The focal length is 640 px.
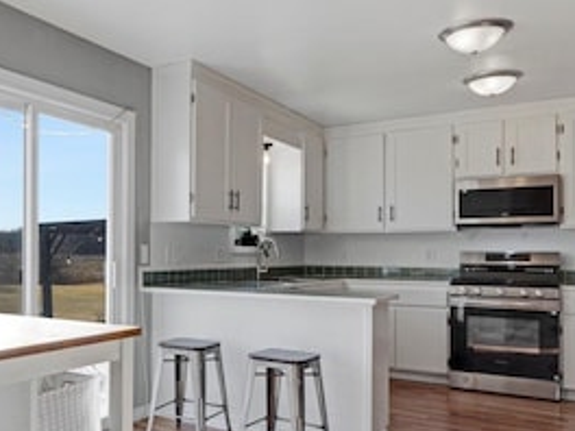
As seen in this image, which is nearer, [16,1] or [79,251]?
[16,1]

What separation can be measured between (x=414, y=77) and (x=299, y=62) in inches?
37.0

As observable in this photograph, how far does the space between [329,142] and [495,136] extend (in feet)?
4.60

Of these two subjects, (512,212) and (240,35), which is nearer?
(240,35)

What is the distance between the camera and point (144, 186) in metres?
4.18

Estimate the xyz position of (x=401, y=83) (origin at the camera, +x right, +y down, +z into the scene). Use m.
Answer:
(0.76, -0.94, 5.03)

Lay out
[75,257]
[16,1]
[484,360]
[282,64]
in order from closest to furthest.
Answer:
[16,1] → [75,257] → [282,64] → [484,360]

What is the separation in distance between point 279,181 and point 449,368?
2121 millimetres

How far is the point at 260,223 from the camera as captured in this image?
5.06m

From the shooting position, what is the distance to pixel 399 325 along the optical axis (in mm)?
5985

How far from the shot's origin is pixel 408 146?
6.21 m

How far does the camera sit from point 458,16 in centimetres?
368

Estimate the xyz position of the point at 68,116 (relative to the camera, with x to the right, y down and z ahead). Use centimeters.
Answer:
(-127, -58, 358)

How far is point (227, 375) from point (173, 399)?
48 centimetres

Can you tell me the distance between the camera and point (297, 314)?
3882mm

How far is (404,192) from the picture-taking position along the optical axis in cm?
620

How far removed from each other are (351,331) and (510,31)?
1.87 meters

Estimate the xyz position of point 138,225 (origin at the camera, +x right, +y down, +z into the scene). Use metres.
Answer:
(-0.98, 0.06, 4.09)

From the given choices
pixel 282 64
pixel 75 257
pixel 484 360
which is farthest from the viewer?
pixel 484 360

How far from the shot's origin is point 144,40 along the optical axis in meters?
3.75

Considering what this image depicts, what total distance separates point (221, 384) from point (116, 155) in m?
1.59

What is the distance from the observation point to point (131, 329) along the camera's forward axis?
1.88m

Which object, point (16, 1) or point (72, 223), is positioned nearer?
point (16, 1)
